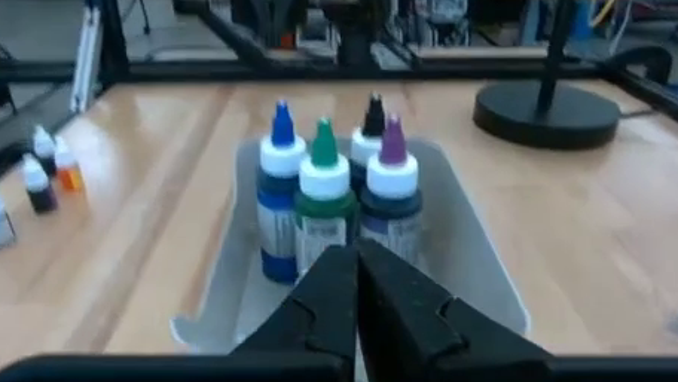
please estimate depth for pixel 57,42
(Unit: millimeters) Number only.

3302

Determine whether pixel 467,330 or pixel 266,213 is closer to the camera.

pixel 467,330

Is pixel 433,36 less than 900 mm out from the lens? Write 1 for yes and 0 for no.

0

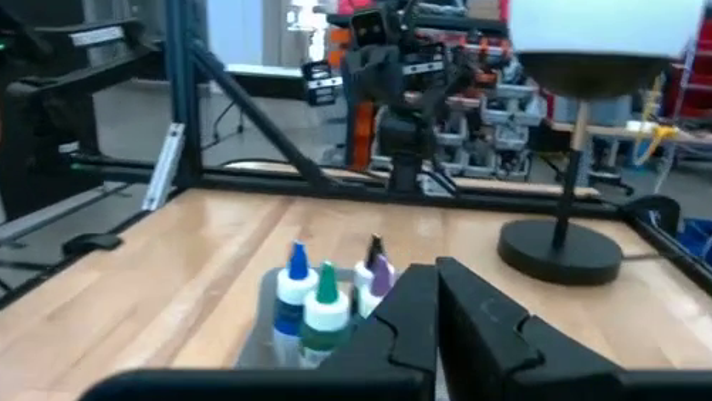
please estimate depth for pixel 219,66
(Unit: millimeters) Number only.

723

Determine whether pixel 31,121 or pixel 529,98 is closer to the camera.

pixel 31,121

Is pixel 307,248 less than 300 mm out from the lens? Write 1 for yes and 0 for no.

0

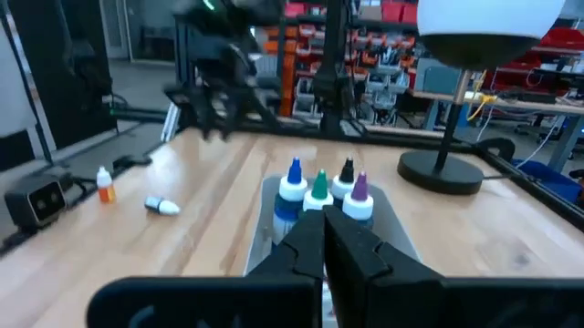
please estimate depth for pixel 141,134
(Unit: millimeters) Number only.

2995

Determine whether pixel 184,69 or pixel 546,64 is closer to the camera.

pixel 184,69

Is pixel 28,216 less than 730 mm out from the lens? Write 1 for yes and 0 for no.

1

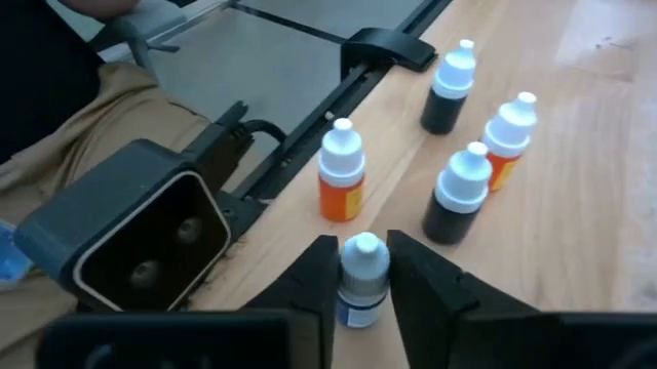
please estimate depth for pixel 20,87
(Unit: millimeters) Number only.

397

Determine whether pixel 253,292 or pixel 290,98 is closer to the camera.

pixel 253,292

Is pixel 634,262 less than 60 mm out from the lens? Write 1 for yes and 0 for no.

0

